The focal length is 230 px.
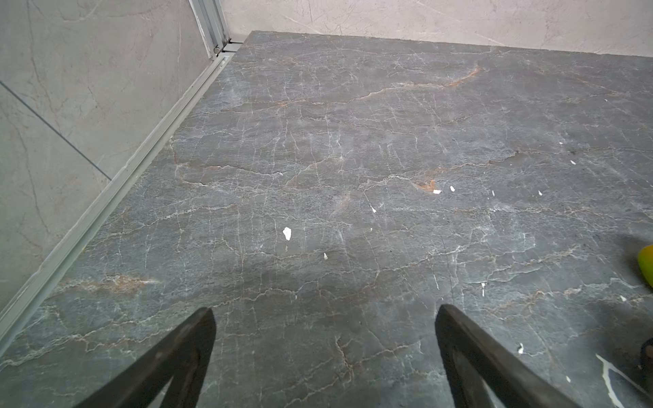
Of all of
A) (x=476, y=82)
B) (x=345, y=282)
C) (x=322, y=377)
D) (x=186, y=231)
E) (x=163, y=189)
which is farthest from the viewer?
(x=476, y=82)

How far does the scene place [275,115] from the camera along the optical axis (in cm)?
26.6

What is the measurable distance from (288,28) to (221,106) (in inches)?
7.77

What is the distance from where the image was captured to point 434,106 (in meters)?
0.269

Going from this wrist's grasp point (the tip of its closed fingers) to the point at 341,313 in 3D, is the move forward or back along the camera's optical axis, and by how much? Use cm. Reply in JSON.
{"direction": "forward", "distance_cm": 5.4}

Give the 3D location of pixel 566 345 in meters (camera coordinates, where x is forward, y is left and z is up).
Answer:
(0.136, -0.143, -0.083)

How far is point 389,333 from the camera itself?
0.142 metres

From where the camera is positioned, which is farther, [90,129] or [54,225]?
[90,129]

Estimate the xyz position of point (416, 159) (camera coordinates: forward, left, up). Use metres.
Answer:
(0.221, -0.087, 0.034)

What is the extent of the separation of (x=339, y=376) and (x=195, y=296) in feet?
0.347

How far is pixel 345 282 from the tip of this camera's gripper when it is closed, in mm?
66

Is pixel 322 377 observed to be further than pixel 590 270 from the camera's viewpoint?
No

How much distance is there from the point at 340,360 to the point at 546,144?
272 mm

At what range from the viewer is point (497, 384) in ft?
0.199

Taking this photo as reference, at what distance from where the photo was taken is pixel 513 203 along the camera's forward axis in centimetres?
19.1

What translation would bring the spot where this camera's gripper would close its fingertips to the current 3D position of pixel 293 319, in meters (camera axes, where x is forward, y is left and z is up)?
(0.053, 0.020, -0.023)

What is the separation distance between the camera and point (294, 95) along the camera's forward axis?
289 millimetres

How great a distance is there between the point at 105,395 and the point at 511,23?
1.656ft

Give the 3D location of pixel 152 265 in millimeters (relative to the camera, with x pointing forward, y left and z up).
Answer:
(170, 129, -47)

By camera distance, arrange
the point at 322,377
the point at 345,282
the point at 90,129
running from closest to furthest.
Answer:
the point at 322,377 → the point at 345,282 → the point at 90,129

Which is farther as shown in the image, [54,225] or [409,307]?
[54,225]

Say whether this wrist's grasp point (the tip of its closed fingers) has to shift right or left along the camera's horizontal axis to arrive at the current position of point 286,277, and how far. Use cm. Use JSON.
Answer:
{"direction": "left", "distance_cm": 2.7}

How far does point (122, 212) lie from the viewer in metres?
0.201

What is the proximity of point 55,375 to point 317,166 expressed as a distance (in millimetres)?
214

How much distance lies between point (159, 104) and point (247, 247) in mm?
253

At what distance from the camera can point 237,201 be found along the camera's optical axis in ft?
0.654

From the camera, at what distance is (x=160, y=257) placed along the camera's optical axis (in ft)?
0.566
